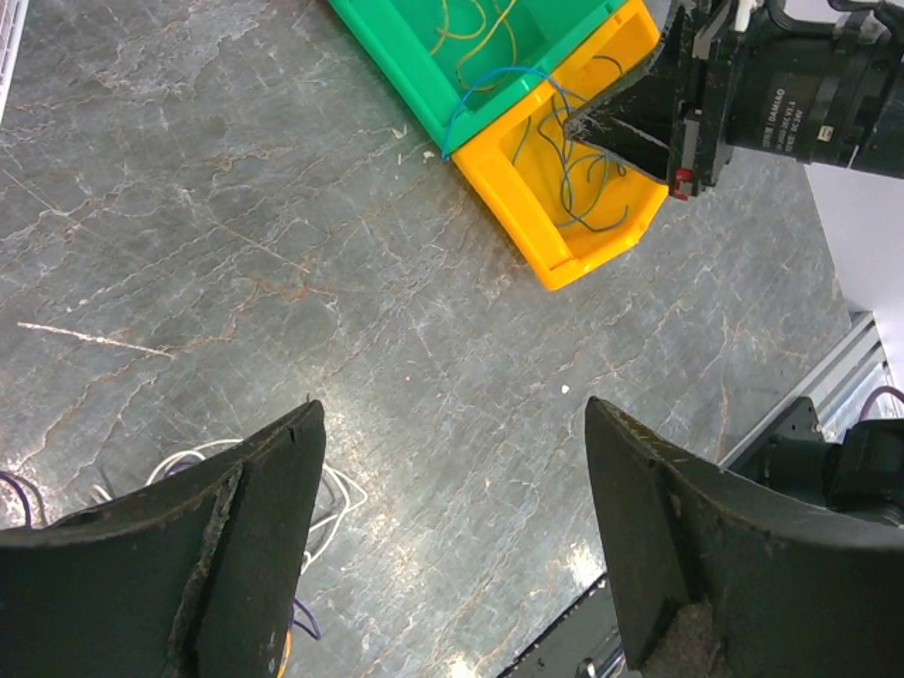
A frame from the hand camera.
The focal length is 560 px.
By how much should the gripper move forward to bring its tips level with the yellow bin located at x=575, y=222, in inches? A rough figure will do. 11in.
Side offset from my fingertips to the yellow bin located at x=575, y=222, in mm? 93mm to the right.
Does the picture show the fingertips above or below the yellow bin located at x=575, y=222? Below.
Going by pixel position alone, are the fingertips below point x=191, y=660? No.
